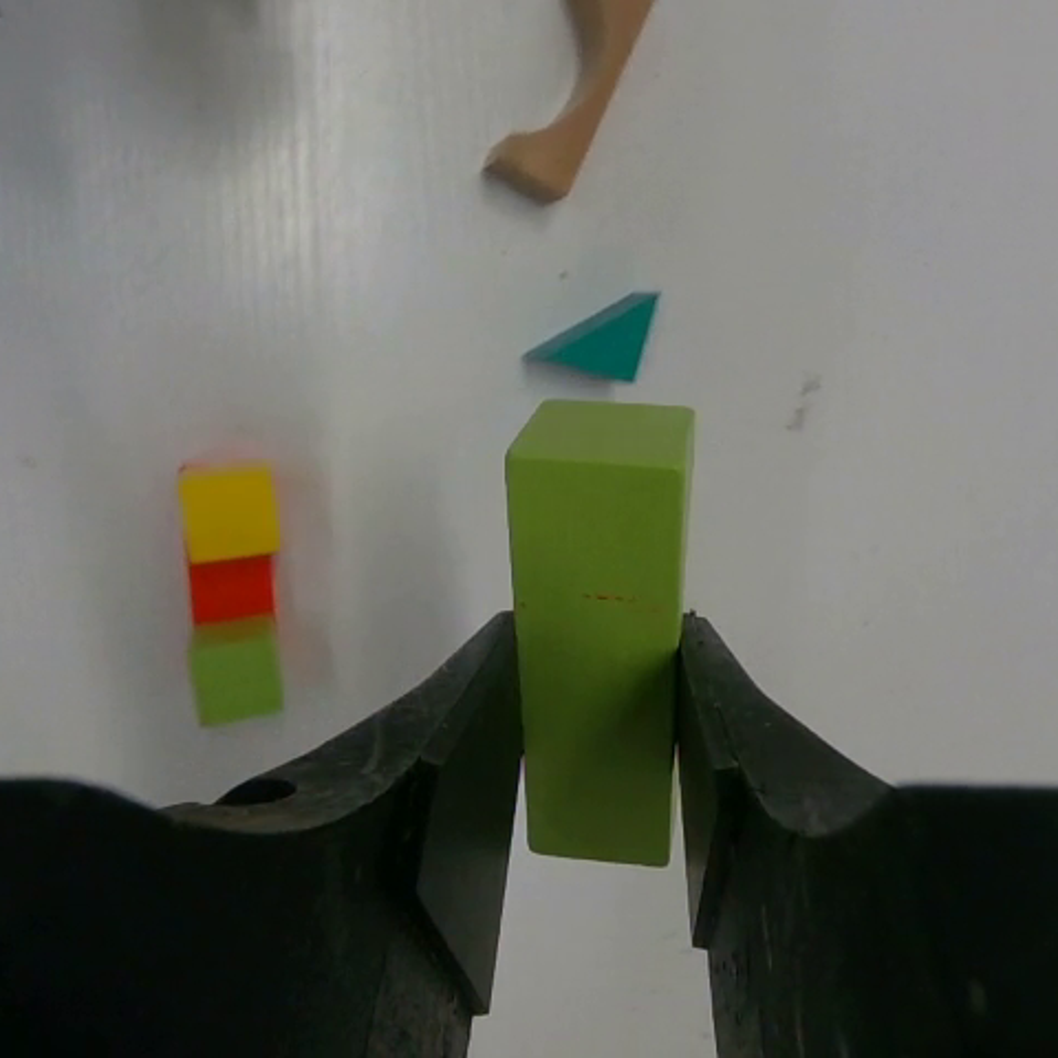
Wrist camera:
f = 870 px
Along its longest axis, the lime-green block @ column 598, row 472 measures 7 centimetres.
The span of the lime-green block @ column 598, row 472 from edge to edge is 2 centimetres.
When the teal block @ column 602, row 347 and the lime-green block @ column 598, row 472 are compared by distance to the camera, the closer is the lime-green block.
